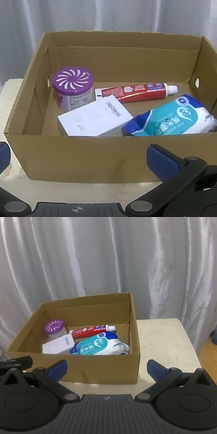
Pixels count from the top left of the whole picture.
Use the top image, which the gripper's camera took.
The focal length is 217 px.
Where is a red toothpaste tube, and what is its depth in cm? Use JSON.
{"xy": [135, 92], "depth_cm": 34.4}
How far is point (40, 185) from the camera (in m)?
0.257
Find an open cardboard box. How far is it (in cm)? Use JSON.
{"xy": [78, 158], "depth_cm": 21.6}
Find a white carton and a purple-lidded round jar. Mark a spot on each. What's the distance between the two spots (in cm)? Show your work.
White carton: pixel (95, 120), depth ≈ 28.6 cm
Purple-lidded round jar: pixel (73, 84), depth ≈ 31.9 cm
Difference in the image plane ≈ 5.7 cm
Depth difference = 31.9 - 28.6 = 3.3 cm
Distance = sqrt(difference in the image plane^2 + depth difference^2) = sqrt(5.7^2 + 3.3^2) = 6.6 cm
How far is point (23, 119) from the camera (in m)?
0.244
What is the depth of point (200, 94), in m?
0.337
